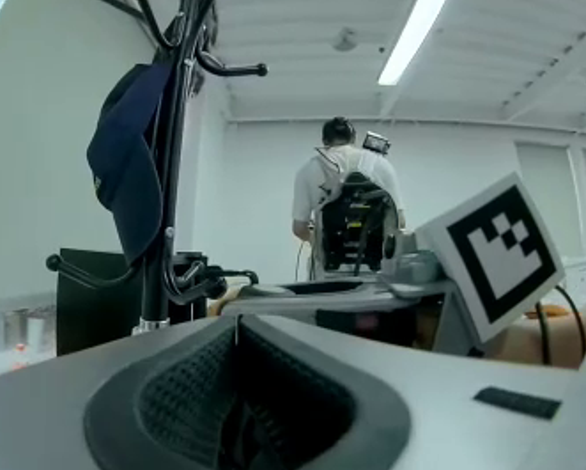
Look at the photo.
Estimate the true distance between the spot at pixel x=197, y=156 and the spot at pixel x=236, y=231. 1.09 meters
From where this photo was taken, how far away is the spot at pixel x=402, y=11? 1.65 meters
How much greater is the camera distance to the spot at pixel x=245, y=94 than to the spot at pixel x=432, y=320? 2.69 meters
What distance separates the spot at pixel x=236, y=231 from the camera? 2.97 meters
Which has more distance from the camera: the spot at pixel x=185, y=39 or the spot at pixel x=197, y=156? the spot at pixel x=197, y=156
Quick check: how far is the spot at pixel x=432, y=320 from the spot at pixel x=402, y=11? 2.46 meters
